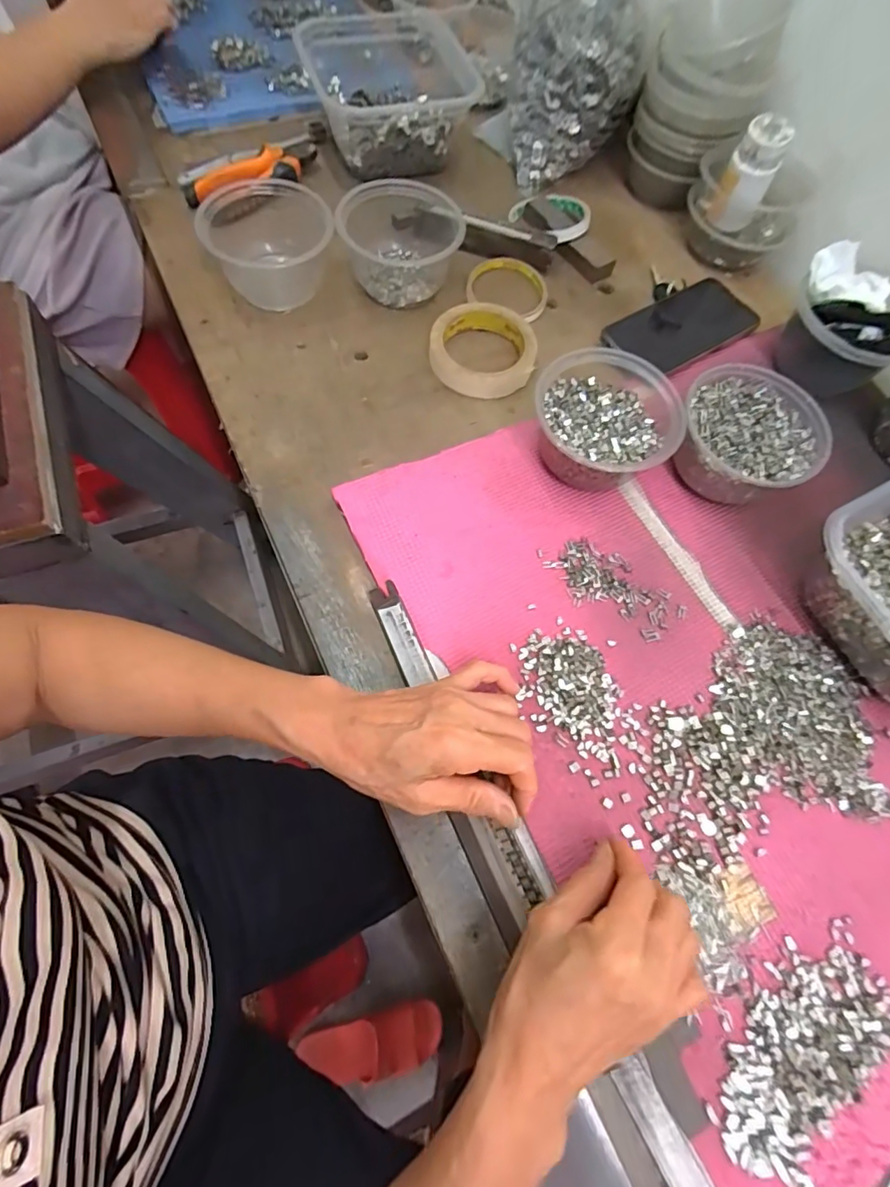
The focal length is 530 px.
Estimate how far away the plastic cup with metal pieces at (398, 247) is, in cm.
50.8
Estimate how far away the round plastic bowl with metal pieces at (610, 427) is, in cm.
43.3
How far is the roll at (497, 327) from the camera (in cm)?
49.2
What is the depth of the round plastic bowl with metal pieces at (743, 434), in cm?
44.0
